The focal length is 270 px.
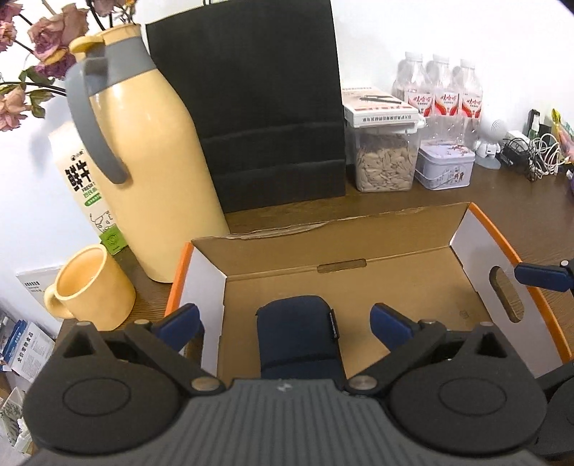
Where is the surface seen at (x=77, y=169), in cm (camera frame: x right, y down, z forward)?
(-30.5, -9.5, 29.6)

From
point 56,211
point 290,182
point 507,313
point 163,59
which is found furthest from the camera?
point 56,211

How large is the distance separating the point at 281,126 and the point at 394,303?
27.2cm

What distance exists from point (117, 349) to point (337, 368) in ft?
0.560

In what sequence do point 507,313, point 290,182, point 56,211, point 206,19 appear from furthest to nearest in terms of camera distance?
point 56,211, point 290,182, point 206,19, point 507,313

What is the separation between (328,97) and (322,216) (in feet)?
0.570

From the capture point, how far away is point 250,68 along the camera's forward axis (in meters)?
0.305

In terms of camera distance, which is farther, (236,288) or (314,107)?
(314,107)

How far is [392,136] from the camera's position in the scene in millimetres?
350

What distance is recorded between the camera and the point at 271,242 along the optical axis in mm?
282

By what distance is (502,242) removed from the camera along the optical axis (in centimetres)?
20.8

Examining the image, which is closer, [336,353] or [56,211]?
[336,353]

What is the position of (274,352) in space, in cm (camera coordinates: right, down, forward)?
(-1.0, 10.0, 21.1)

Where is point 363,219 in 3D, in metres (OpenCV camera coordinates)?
(0.079, -0.014, 0.268)

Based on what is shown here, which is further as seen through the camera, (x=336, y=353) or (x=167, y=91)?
(x=167, y=91)

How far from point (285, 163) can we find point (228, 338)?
0.259 meters

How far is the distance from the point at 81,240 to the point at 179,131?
0.593 meters

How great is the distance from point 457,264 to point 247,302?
25.7 centimetres

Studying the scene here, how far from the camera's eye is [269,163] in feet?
1.285

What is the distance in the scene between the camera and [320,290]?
28.8cm

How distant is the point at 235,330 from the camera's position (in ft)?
0.862

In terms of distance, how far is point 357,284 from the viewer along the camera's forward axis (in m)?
0.286

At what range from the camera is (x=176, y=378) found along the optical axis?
59 mm
